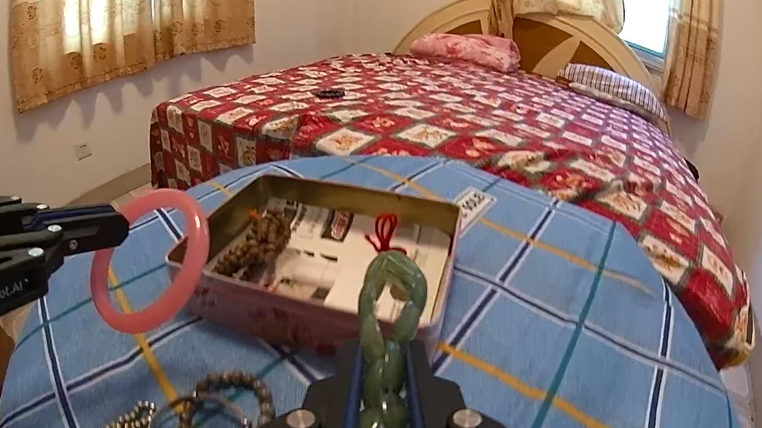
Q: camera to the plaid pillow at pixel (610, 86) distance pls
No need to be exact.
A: Approx. 140 cm
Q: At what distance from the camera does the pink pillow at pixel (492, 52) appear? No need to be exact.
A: Approx. 166 cm
